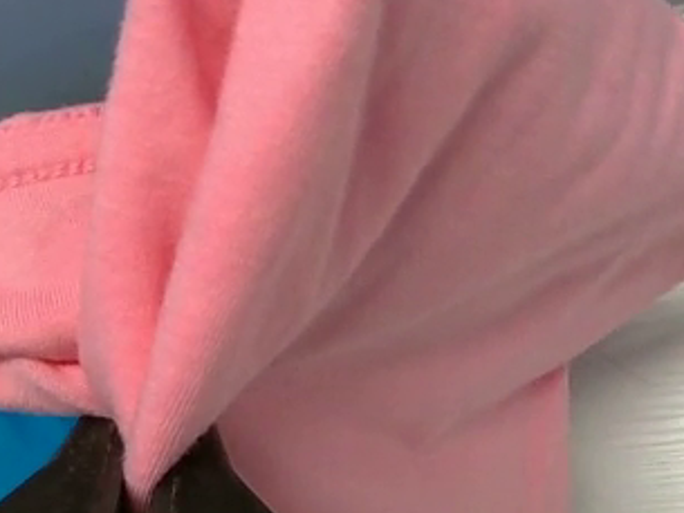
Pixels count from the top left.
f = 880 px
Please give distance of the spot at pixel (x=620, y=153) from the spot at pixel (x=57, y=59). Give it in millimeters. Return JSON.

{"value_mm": 293}

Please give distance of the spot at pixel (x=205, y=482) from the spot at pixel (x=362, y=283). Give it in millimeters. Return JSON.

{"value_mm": 62}

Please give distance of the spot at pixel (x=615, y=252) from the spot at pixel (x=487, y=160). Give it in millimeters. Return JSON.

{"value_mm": 46}

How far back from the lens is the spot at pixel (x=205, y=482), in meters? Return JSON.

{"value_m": 0.099}

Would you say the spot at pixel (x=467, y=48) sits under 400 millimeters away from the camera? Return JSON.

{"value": true}

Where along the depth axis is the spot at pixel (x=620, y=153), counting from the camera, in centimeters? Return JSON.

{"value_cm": 17.4}

